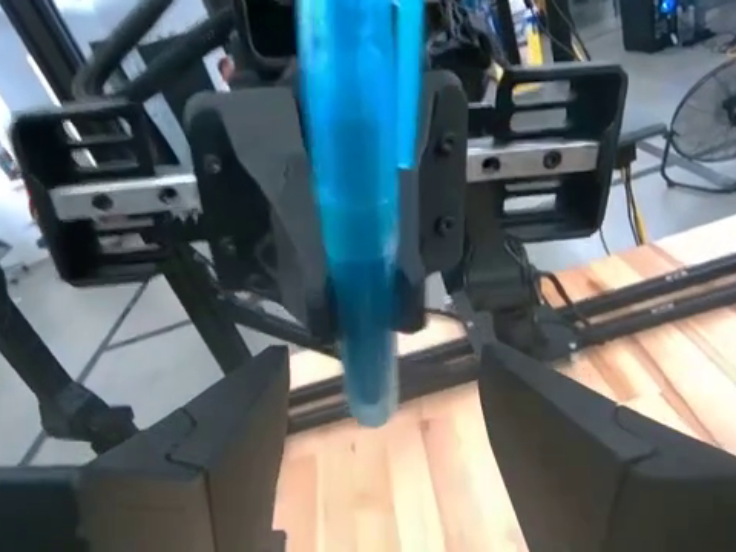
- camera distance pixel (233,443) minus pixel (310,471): -57.0cm.
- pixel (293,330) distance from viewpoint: 61.9cm.
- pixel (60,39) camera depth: 45.1cm.
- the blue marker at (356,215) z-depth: 7.1cm.
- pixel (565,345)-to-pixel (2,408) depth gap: 212.1cm.
